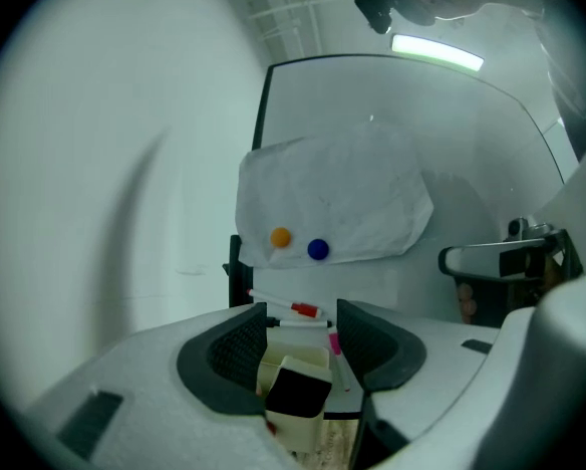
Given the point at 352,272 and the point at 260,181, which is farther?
the point at 260,181

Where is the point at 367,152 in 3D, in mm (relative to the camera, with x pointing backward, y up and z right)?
(-194, 124, 112)

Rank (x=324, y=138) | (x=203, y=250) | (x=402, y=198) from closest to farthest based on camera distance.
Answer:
1. (x=402, y=198)
2. (x=324, y=138)
3. (x=203, y=250)

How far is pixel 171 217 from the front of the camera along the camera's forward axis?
0.400 m

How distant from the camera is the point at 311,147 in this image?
0.223 metres

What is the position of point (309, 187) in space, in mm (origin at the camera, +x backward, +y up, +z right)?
(-223, 73, 25)

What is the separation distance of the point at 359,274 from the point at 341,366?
0.140 m

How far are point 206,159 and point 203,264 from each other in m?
0.302

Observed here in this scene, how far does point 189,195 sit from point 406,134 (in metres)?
0.526

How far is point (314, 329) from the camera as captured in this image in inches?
7.87

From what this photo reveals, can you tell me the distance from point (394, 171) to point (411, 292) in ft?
0.578

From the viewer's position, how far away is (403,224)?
0.175 m

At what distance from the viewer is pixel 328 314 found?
0.201 m

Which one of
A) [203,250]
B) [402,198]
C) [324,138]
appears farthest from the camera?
[203,250]

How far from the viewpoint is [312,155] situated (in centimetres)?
22.2

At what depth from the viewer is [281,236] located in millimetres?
225

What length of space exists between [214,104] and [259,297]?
667mm

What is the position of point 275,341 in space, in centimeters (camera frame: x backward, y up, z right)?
(-21.0, -16.7, -2.8)

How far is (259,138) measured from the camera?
0.281m

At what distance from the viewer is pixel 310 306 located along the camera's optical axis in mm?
205

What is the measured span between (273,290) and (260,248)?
68 mm

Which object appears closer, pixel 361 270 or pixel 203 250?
pixel 361 270
